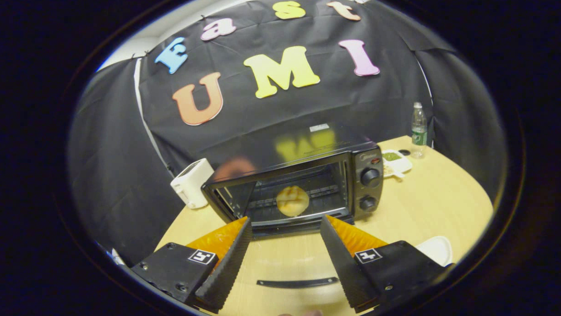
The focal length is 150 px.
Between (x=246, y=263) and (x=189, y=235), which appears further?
(x=189, y=235)

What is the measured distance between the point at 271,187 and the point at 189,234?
36.8cm

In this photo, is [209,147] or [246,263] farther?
[209,147]

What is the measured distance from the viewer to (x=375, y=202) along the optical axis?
9.76 inches

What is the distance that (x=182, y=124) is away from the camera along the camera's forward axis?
0.68 m

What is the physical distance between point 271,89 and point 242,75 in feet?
0.64

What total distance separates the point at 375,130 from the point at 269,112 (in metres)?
0.59

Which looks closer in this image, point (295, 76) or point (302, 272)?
point (302, 272)

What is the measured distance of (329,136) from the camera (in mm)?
303

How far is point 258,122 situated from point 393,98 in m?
0.80

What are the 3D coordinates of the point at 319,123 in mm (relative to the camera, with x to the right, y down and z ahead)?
(200, -205, 719)

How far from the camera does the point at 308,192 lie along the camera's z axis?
0.37 m

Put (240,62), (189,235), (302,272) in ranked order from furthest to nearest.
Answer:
(240,62) > (189,235) > (302,272)

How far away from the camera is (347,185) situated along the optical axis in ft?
0.83

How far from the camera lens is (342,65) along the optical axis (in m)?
0.59

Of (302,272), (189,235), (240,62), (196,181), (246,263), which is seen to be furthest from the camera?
(240,62)

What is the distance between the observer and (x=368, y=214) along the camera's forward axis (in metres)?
0.28

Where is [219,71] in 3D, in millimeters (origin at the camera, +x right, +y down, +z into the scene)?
(-341, -548, 626)

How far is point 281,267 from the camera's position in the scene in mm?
223

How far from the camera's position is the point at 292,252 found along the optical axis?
10.02 inches

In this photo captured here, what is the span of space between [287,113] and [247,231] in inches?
27.24

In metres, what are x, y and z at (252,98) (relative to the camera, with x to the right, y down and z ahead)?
(-0.151, -0.353, 0.706)

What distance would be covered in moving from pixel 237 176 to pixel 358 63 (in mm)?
867
